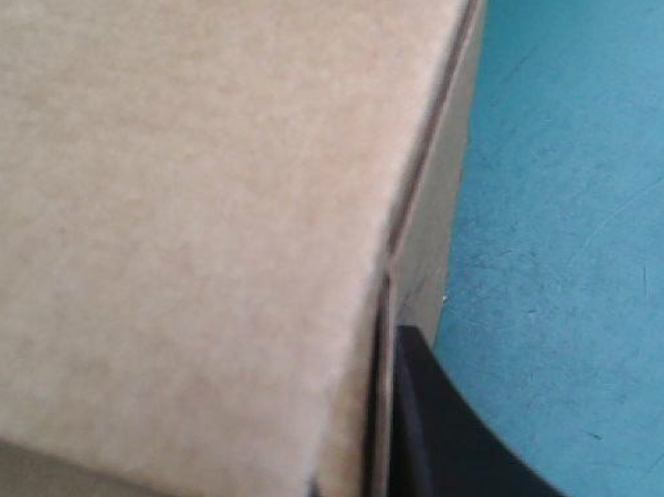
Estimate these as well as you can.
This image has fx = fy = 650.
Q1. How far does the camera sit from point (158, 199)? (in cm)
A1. 8.7 cm

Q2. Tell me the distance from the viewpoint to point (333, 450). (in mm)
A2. 79 mm

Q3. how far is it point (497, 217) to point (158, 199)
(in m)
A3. 0.216 m

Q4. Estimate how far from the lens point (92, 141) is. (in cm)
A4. 9.2 cm

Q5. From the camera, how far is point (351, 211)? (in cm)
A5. 8.5 cm

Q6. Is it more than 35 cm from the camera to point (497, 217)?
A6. Nope

